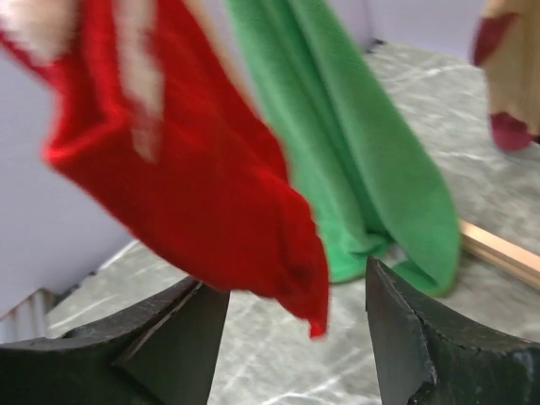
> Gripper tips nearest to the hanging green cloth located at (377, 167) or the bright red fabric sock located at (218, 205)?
the bright red fabric sock
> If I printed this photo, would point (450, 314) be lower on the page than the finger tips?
yes
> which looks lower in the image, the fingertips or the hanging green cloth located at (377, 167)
the fingertips
